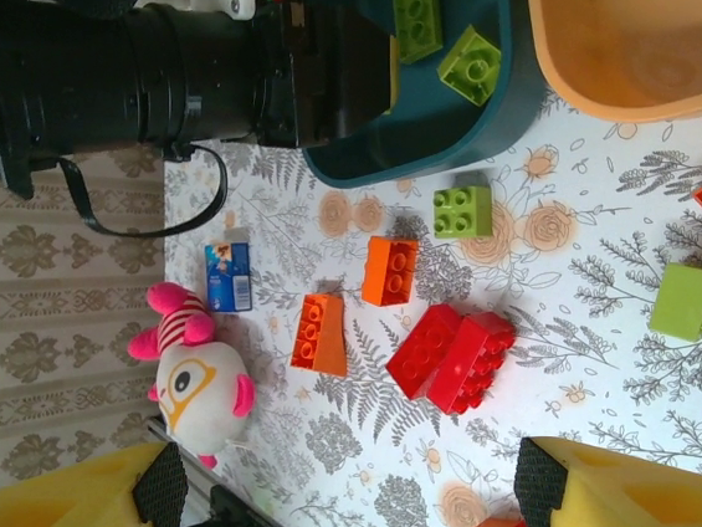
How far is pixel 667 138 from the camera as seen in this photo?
24.1 cm

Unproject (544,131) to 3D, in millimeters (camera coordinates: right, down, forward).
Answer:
(114, -77, 286)

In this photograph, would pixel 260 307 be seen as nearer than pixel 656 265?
No

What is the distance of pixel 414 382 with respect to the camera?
0.331 m

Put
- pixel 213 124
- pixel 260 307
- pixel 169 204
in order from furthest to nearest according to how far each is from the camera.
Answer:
pixel 169 204
pixel 260 307
pixel 213 124

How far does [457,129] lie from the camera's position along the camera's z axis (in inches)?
12.78

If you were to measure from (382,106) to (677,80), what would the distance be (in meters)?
0.142

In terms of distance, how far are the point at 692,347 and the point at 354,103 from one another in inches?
8.03

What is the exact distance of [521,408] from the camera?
0.987ft

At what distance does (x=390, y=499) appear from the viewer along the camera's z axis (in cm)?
38.2

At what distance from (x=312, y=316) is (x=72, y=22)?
28.3 cm

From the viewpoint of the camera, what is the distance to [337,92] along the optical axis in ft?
0.769

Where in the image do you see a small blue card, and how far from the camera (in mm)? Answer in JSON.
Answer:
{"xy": [227, 275], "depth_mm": 504}

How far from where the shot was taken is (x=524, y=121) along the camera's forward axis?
28.0 cm

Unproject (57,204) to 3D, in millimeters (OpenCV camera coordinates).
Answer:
(-393, -79, 642)

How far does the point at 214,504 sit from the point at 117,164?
0.480 meters

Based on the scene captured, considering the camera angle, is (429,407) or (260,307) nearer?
(429,407)

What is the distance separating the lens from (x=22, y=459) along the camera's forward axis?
632mm
